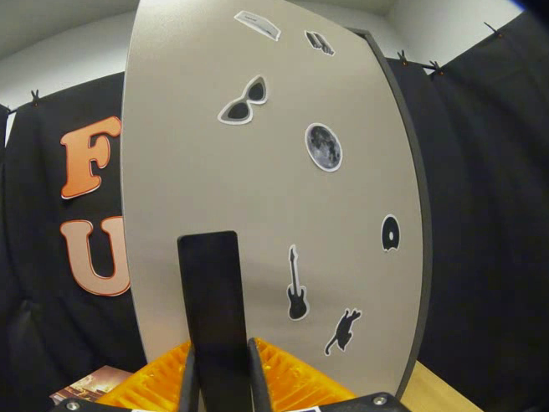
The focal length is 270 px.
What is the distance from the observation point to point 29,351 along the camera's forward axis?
51.6 cm

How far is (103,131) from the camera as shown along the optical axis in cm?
75.7

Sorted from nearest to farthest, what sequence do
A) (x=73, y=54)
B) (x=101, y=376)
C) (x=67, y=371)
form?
(x=101, y=376), (x=67, y=371), (x=73, y=54)

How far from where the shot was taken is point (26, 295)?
0.605 meters

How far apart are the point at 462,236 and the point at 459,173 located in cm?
31.0

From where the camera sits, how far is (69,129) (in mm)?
752

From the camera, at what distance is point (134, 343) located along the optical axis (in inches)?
27.26

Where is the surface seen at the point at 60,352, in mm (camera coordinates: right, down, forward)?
(-742, 596, 616)

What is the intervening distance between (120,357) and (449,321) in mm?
1350

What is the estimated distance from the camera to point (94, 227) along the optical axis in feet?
2.358

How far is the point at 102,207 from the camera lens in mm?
726

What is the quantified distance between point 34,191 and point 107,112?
424mm

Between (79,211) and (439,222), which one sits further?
(439,222)

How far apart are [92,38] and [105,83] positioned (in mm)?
557

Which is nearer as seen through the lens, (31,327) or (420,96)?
(31,327)

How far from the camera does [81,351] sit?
66.1cm

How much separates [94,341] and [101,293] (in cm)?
22.7

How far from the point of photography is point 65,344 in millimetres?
636

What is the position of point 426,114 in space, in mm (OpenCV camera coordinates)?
(712, -486, 1056)

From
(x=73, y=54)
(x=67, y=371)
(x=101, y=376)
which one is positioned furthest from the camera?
(x=73, y=54)

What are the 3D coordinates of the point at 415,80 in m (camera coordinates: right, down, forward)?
(0.711, -0.698, 1.073)

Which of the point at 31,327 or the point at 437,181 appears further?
the point at 437,181

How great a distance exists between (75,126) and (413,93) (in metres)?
1.416
